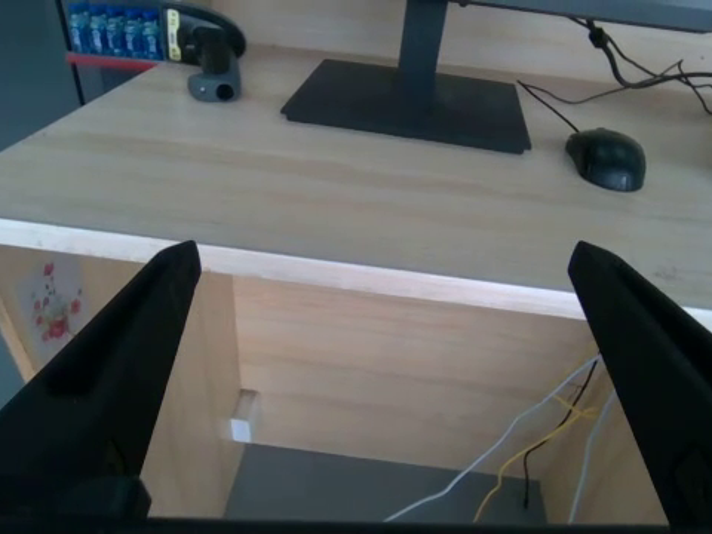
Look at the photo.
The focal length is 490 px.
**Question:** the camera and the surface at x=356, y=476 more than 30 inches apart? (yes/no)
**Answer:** Yes.

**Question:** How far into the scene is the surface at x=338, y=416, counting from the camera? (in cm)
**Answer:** 108.9

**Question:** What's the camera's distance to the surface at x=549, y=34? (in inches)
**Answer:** 25.3

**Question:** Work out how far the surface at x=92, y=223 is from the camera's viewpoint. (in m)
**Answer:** 0.282

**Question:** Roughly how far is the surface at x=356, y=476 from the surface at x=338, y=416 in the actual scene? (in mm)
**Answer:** 167

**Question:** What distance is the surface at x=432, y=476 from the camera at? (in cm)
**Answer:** 113.2

